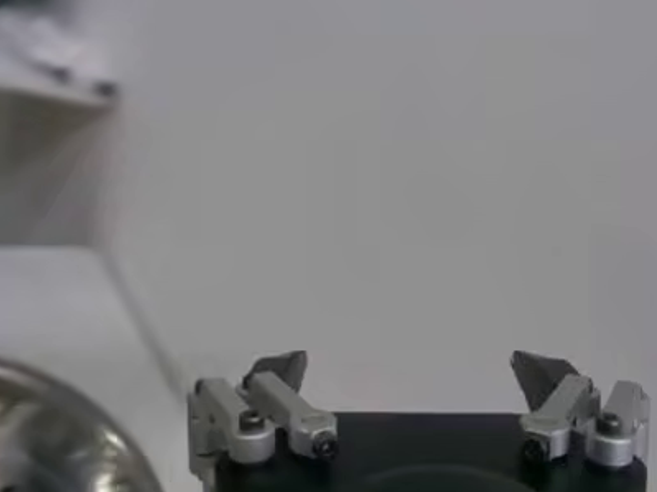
(1) Kindly provide the distance between the point at column 448, row 32 and the point at column 461, row 236. Answer in m. Roughly is fine.
Solution: roughly 0.16 meters
(2) Kindly provide the distance between the point at column 656, row 96 and the point at column 265, row 129. Answer in m. Roughly is fine.
Solution: roughly 0.38 meters
(3) Kindly provide the distance between the point at column 348, row 208 and the point at column 369, row 198. Answer in m. Roughly is fine.
Solution: roughly 0.03 meters
(4) Work out how far the point at column 265, row 129 is from the camera's viewpoint. Answer in m. Roughly is fine.
Solution: roughly 0.58 meters
